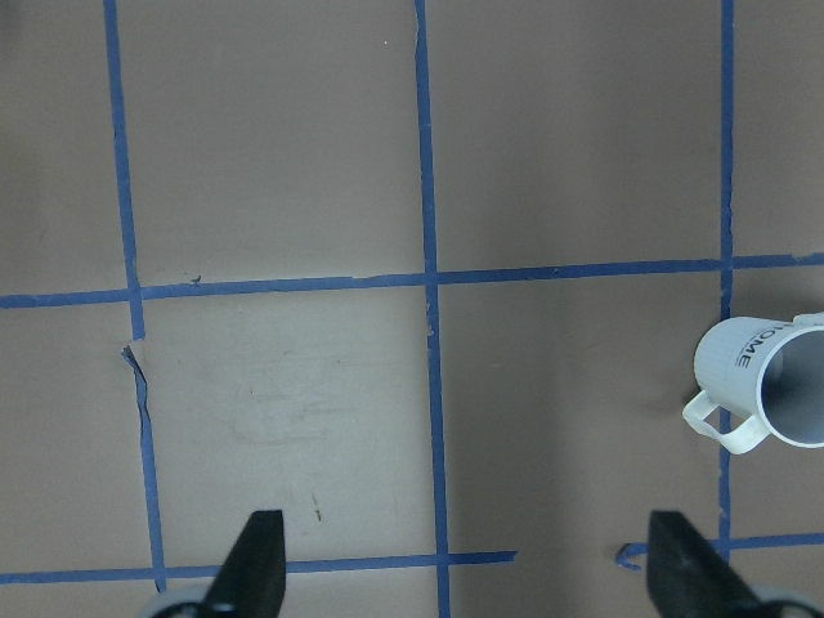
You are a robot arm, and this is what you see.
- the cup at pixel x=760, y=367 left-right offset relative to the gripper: right by 21.5 centimetres
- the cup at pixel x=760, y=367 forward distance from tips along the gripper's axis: 23.9 centimetres
